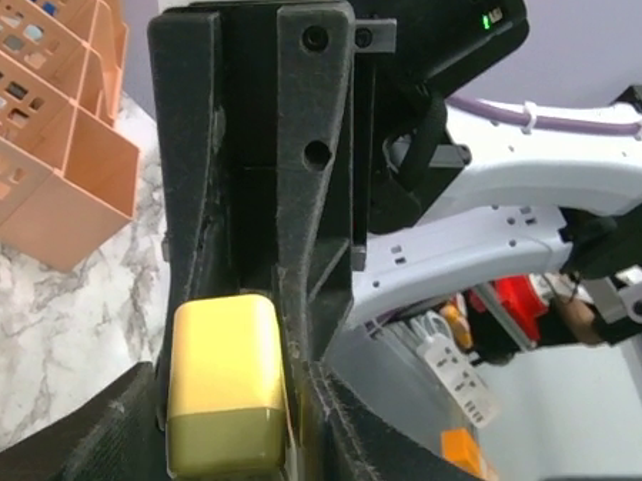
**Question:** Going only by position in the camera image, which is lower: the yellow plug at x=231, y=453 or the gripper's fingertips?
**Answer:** The yellow plug at x=231, y=453.

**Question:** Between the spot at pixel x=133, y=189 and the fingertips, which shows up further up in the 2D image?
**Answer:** The spot at pixel x=133, y=189.

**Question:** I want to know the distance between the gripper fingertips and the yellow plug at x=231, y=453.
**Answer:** 0.023 metres.

